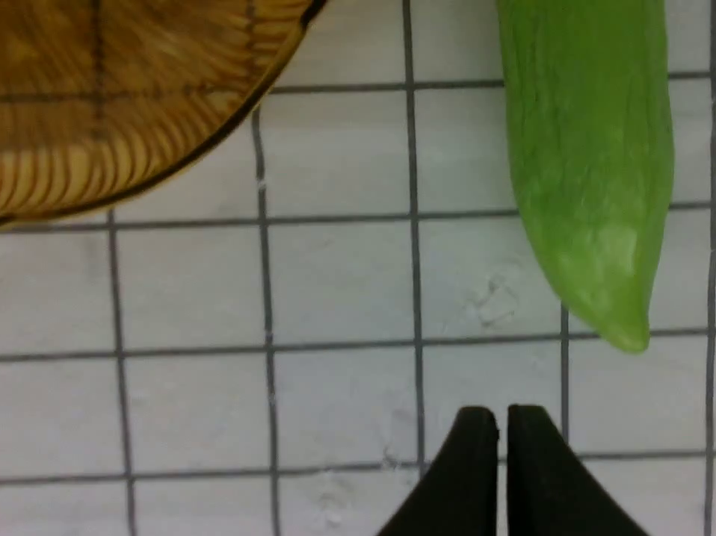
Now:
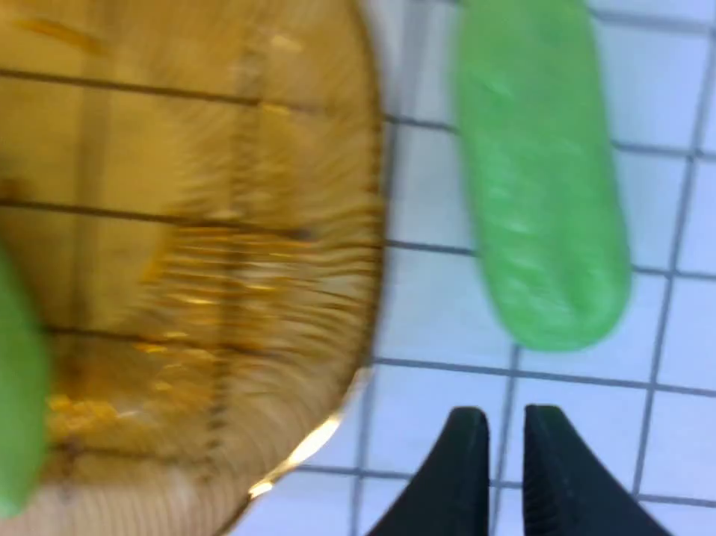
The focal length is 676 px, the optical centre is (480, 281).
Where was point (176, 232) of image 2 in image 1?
out of view
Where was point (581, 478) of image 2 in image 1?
on the gripper
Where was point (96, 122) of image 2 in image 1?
out of view
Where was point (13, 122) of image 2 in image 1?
out of view
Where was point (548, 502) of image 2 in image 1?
on the gripper
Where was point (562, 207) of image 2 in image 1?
out of view
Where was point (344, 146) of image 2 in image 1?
out of view
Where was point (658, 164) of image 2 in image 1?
out of view
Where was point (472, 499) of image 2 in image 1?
on the gripper
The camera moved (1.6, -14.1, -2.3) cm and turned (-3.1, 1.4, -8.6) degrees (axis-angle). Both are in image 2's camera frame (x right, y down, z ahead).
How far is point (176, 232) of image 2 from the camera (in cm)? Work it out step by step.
In image 1: out of view, so can't triangulate
Depth by eye ≈ 21.6 cm
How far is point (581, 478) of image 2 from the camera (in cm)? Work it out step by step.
In image 1: it moves with the camera, so can't triangulate
Depth by eye ≈ 8.9 cm
